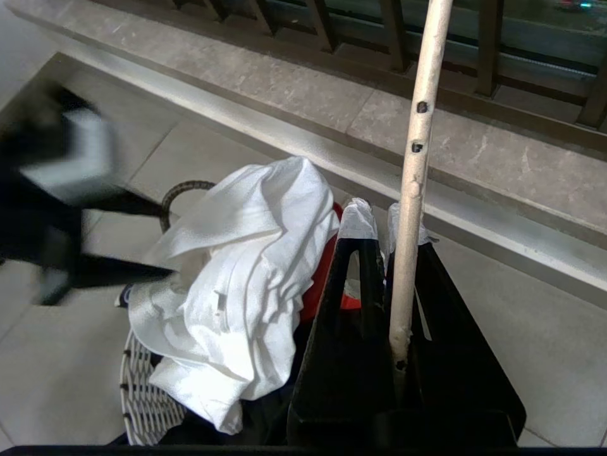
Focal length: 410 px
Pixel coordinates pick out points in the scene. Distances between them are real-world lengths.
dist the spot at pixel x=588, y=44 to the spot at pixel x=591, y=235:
220 millimeters
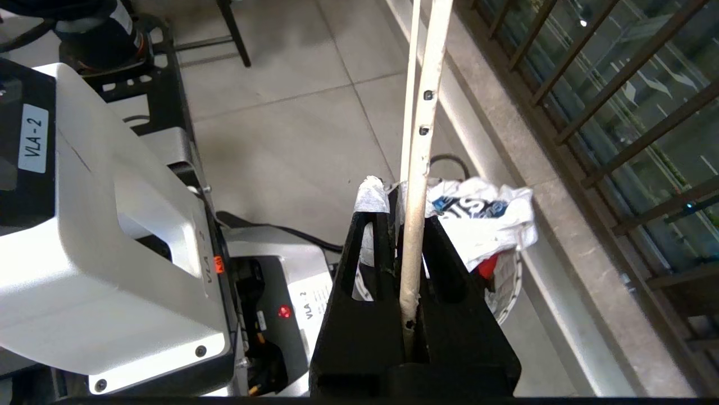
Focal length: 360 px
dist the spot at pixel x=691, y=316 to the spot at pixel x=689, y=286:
90 millimeters
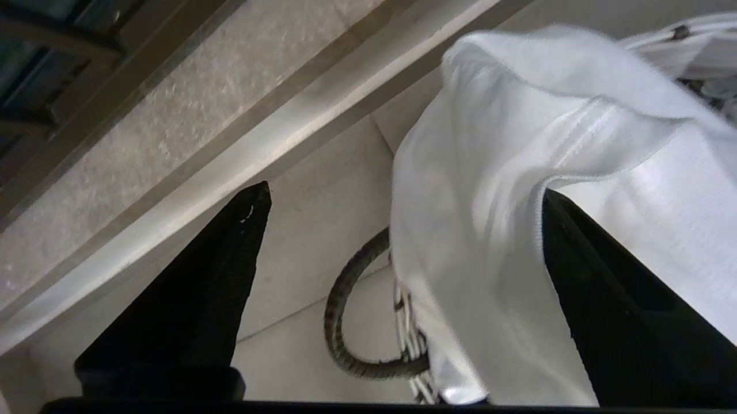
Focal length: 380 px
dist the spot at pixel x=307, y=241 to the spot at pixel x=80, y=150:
364 millimeters
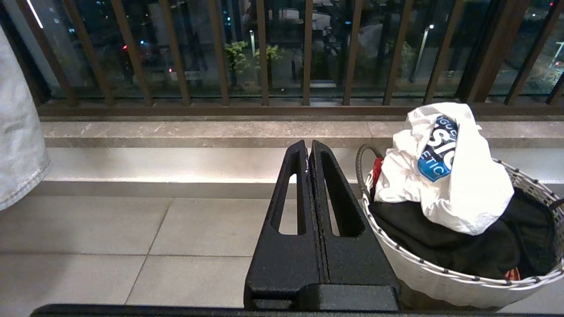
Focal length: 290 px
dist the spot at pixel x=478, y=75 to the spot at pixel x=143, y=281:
1146 millimeters
